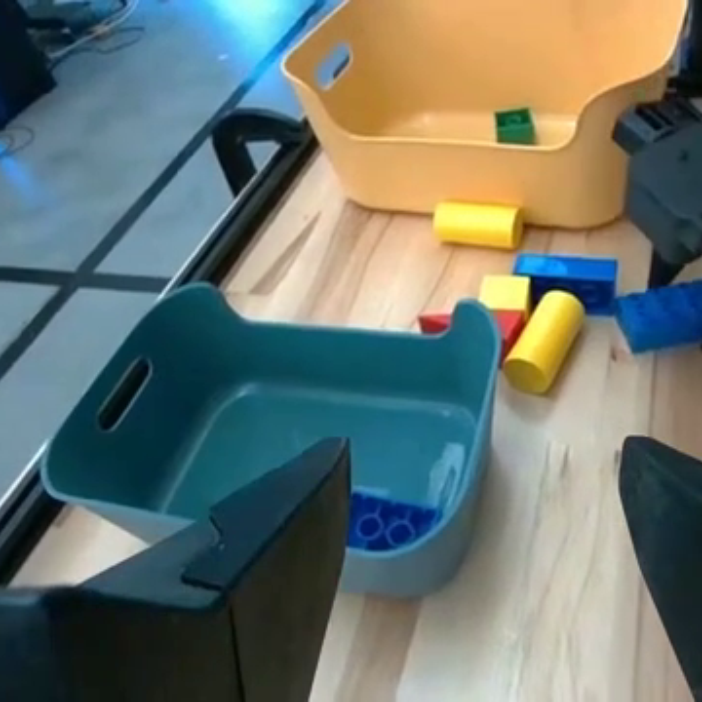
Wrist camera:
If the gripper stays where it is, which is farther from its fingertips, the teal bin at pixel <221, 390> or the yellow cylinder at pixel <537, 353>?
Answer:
the teal bin
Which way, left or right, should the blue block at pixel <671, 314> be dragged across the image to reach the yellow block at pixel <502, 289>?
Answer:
left
